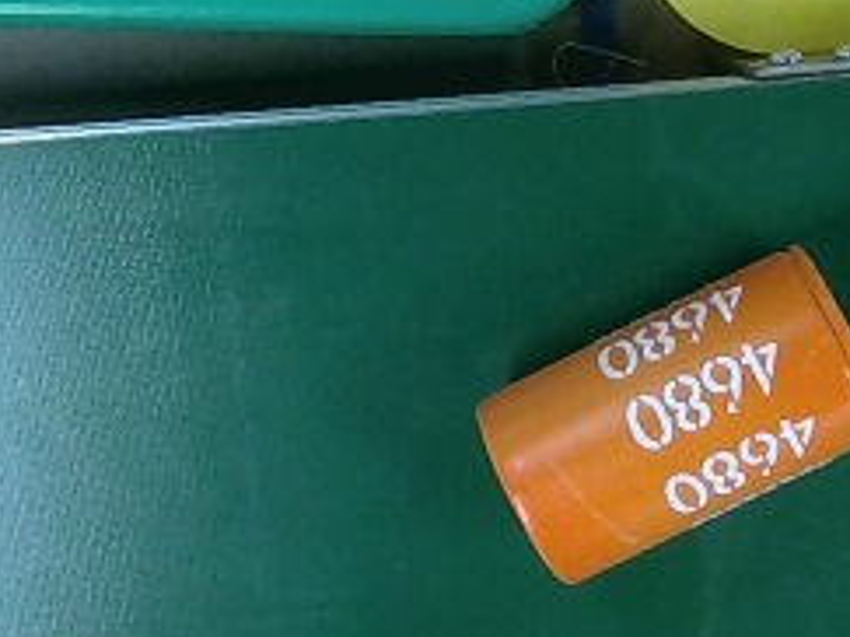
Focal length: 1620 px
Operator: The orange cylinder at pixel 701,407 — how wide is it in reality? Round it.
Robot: 5 cm.
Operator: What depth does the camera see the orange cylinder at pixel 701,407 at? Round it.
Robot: 35 cm.
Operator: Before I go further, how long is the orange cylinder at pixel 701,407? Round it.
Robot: 8 cm.
